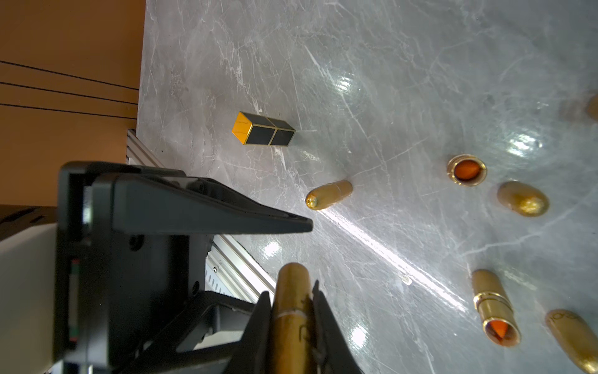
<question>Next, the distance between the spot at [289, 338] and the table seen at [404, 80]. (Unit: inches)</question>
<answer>~8 in</answer>
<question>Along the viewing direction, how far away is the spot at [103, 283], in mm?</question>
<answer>Estimated at 83 mm.</answer>
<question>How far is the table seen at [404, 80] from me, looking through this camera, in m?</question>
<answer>I'd estimate 0.19 m.</answer>
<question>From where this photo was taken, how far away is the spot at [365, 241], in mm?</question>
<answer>The camera is 222 mm from the spot at [365, 241].</answer>
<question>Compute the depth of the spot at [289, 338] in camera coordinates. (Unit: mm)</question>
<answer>I'd estimate 67 mm.</answer>
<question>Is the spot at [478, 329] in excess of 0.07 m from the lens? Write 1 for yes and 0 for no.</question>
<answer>1</answer>
